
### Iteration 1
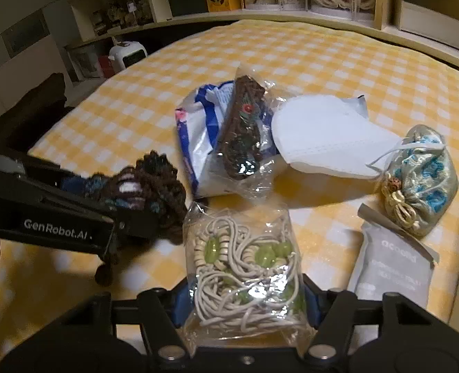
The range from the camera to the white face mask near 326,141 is 0.199 m.

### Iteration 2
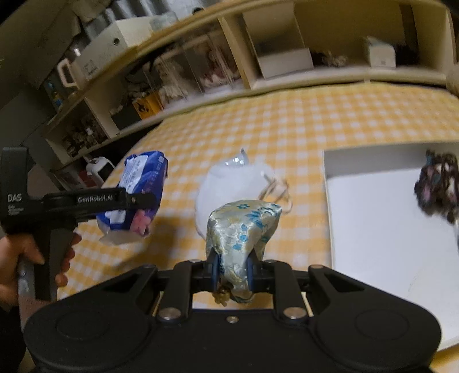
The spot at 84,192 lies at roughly 0.142 m from the camera.
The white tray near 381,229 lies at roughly 0.220 m from the camera.
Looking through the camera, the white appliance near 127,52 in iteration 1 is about 0.681 m away.
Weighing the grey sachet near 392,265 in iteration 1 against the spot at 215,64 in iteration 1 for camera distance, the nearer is the grey sachet near 392,265 in iteration 1.
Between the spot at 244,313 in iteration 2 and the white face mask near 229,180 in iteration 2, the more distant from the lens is the white face mask near 229,180 in iteration 2.
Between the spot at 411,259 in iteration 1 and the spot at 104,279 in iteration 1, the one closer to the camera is the spot at 411,259 in iteration 1.
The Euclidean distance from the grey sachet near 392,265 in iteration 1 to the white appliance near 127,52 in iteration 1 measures 0.837 m.
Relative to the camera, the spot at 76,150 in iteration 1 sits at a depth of 0.308 m.
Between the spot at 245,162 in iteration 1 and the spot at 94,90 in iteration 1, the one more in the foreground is the spot at 245,162 in iteration 1.
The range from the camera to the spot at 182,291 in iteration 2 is 0.066 m.
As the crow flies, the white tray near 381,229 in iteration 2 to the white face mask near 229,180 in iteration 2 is 0.238 m.
